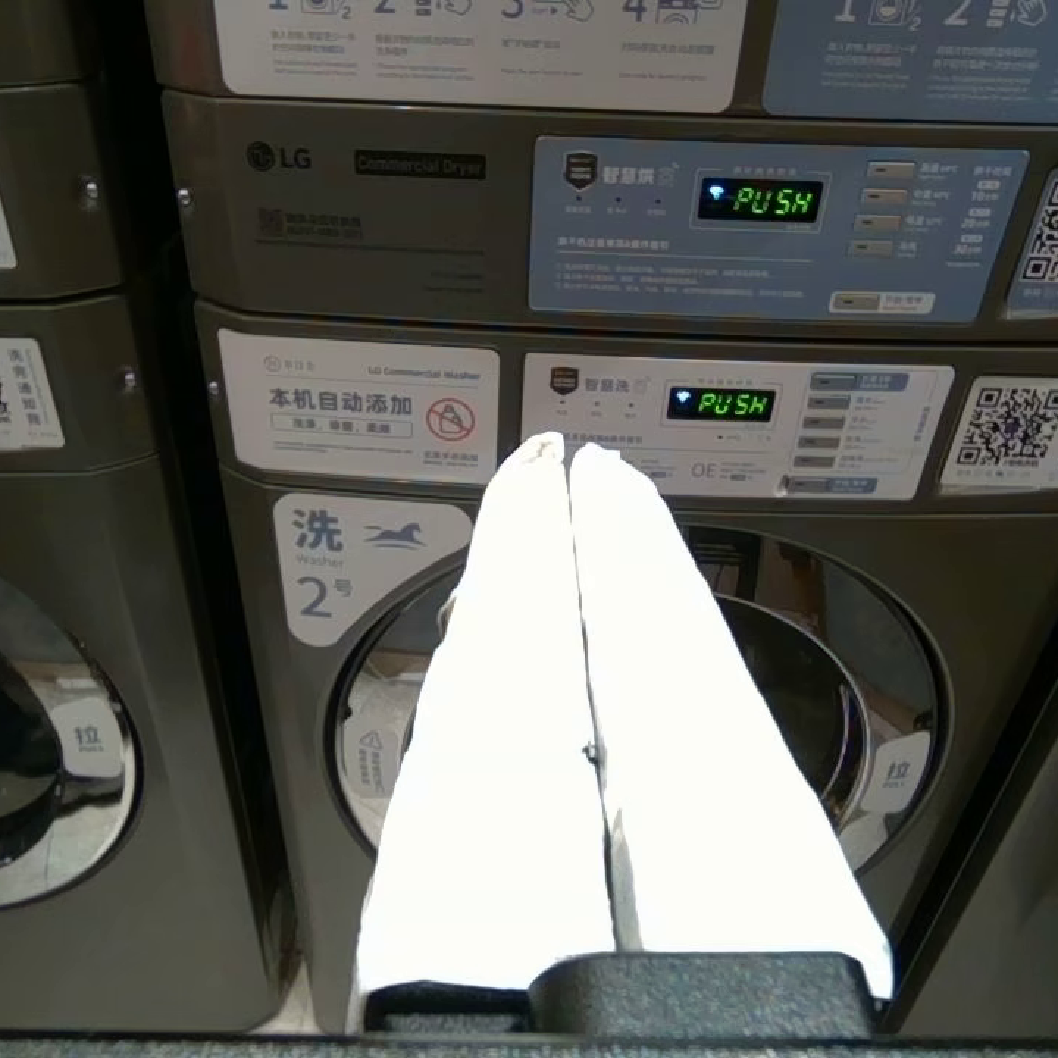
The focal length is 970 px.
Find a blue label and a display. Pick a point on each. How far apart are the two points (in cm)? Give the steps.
Blue label: at (892, 60), depth ≈ 51.5 cm
Display: at (735, 200), depth ≈ 56.0 cm
Offset in the image plane ≈ 9.4 cm
Depth offset = 56.0 - 51.5 = 4.5 cm
Distance = sqrt(offset in the image plane^2 + depth offset^2) = sqrt(9.4^2 + 4.5^2) = 10.4 cm
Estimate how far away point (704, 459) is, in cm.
66.5
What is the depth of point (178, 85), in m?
0.559
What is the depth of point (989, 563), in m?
0.727
